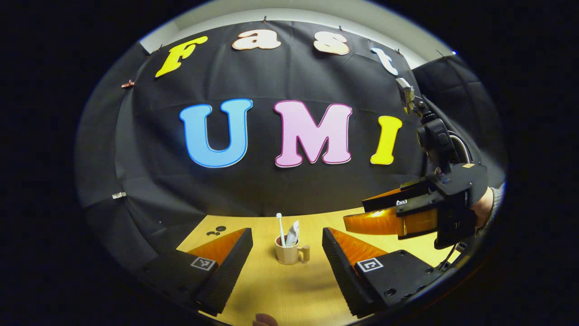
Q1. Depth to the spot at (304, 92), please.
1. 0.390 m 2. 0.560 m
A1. 2

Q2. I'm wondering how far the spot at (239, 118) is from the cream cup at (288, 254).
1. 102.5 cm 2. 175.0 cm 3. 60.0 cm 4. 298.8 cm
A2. 3

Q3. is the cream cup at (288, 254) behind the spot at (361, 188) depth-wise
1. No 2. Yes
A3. 1

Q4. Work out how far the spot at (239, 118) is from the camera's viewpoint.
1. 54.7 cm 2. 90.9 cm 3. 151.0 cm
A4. 1

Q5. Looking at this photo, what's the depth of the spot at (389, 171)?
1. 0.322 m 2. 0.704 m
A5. 2

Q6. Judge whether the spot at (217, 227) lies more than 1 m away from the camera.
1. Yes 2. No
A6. 2

